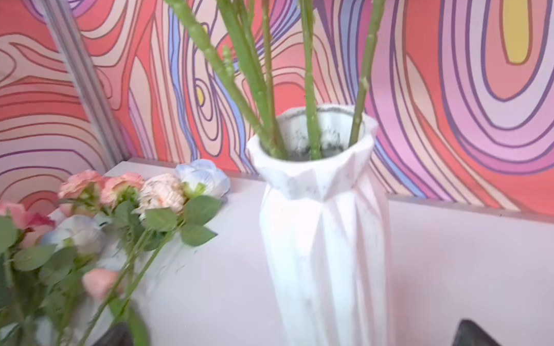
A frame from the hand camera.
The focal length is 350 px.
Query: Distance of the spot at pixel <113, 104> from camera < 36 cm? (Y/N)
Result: N
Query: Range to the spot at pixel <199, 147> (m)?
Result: 0.695
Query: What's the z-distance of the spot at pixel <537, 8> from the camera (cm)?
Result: 34.9
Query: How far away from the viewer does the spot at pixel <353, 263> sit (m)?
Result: 0.186
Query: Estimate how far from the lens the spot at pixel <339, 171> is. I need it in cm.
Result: 16.4
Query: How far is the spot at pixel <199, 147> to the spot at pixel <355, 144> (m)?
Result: 0.563
